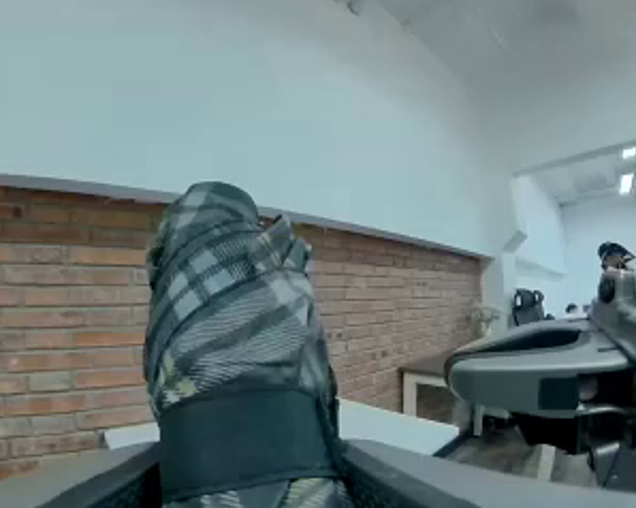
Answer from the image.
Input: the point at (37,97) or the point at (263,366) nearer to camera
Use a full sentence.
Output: From the camera's viewpoint, the closer of the point at (37,97) and the point at (263,366) is the point at (263,366).
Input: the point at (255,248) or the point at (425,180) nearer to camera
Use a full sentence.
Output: From the camera's viewpoint, the closer of the point at (255,248) and the point at (425,180) is the point at (255,248).
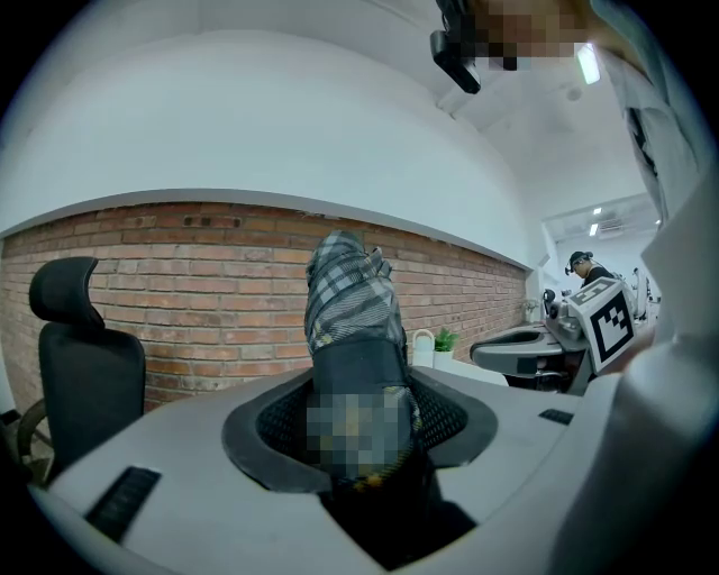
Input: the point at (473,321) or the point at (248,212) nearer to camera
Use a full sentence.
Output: From the camera's viewpoint, the closer of the point at (473,321) and the point at (248,212) is the point at (248,212).
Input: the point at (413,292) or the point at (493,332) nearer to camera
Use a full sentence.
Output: From the camera's viewpoint, the closer of the point at (413,292) and the point at (493,332) is the point at (413,292).
